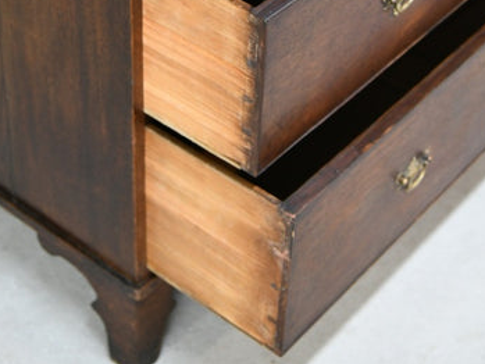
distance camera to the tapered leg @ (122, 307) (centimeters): 243
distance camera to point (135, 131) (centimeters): 225
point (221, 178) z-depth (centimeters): 222
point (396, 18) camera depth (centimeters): 237
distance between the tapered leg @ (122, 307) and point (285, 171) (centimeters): 29
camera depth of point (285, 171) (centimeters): 237
